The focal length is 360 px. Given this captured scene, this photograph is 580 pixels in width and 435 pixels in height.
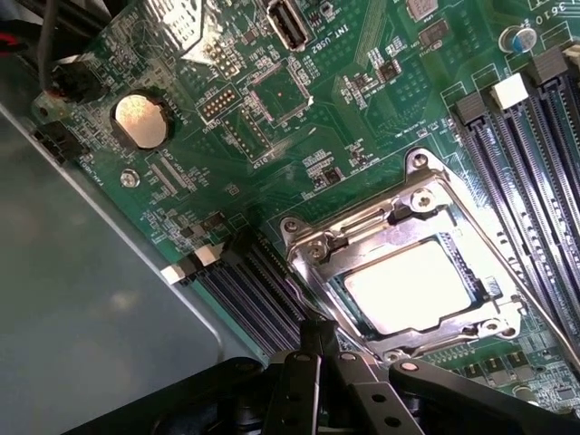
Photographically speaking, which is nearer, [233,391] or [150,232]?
[233,391]

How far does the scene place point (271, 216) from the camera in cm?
14.9

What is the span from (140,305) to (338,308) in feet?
0.28

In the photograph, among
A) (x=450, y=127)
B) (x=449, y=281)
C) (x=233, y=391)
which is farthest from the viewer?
(x=449, y=281)

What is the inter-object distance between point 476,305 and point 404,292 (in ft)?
0.10

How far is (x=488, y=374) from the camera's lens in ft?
0.57

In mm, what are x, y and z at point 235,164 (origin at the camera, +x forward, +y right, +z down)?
(140, -21, -22)

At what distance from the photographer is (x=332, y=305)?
6.42 inches

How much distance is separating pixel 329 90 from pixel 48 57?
0.09 m

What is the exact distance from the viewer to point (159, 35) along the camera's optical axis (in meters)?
0.12

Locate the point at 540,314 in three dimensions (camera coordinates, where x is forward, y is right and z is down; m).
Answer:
(0.149, 0.106, 0.039)

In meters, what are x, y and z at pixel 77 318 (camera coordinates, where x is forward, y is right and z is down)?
(0.129, -0.078, 0.036)

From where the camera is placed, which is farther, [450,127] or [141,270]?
[141,270]

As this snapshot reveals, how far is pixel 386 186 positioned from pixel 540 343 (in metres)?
0.11

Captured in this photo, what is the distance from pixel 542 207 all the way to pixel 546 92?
0.05 metres

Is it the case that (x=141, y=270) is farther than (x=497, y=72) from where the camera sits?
Yes

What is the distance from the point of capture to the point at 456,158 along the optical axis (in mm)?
126

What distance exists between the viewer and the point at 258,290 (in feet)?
0.54

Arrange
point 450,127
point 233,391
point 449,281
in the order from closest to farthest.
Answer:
point 233,391, point 450,127, point 449,281

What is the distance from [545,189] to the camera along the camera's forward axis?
123 mm

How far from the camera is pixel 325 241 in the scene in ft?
0.47

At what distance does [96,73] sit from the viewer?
13.0 centimetres

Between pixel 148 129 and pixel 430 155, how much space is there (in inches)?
4.05
